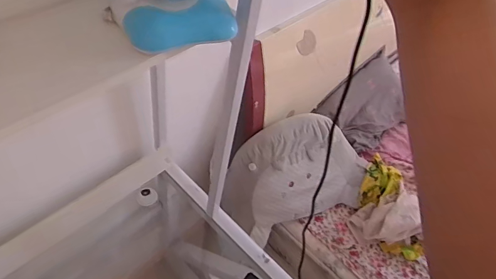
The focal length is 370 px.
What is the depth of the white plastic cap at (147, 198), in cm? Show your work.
Edge pixels: (137, 197), (158, 197)
Physical size ≈ 5.7 cm
Apparent size = 158 − 137 = 21 px
Depth = focal length × physical size ÷ apparent size = 370 × 5.7 ÷ 21 = 100.4 cm
